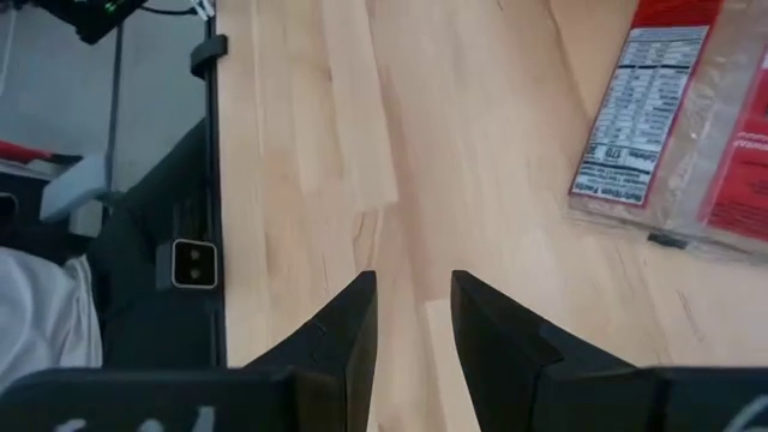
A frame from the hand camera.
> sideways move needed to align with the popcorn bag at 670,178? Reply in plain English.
The sideways correction needed to align the end effector with the popcorn bag at 670,178 is 14.5 centimetres right.
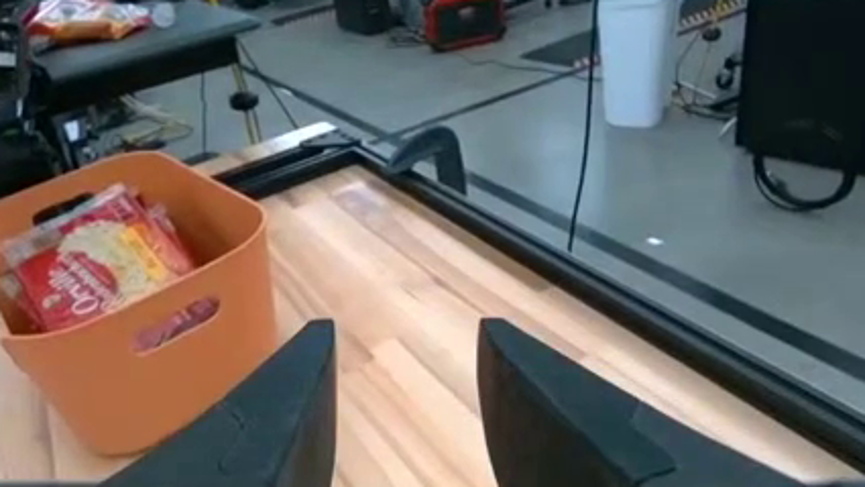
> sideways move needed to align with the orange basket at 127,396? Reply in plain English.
The sideways correction needed to align the end effector with the orange basket at 127,396 is 15.2 centimetres left.
